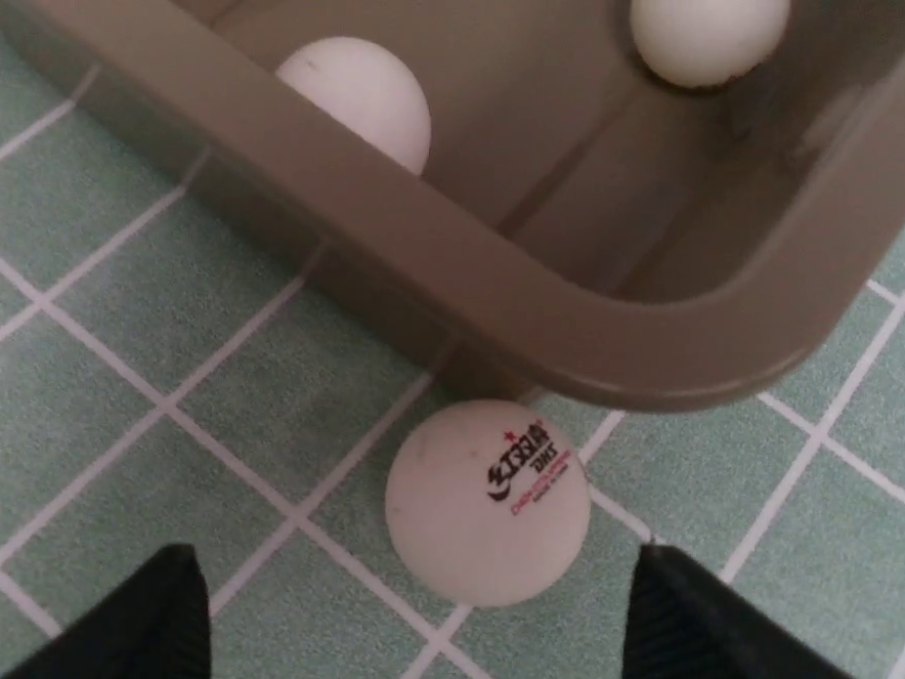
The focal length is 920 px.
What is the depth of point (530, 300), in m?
0.126
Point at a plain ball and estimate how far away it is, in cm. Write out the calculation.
Pixel: (348, 75)
Opposite edges: (306, 45), (430, 133)
Size in the image = sqrt((430 - 306)^2 + (133 - 45)^2) = 152 px
True size: about 3.5 cm
Distance = focal length * true size / size in the image = 920 * 3.5 / 152 = 21.2 cm
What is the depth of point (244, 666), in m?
0.187
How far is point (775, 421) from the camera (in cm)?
22.3
